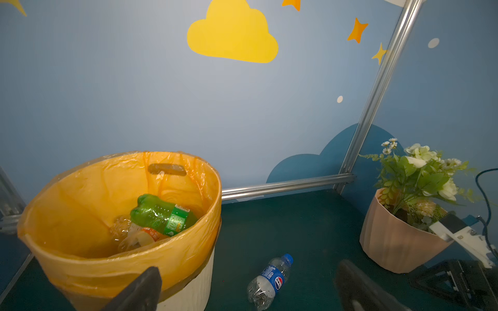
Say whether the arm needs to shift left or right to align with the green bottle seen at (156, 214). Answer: Left.
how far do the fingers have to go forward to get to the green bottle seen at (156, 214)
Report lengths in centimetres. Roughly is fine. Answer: 20 cm.
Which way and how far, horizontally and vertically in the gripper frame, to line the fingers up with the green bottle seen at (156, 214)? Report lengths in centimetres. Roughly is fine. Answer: Left: 17 cm and down: 14 cm.
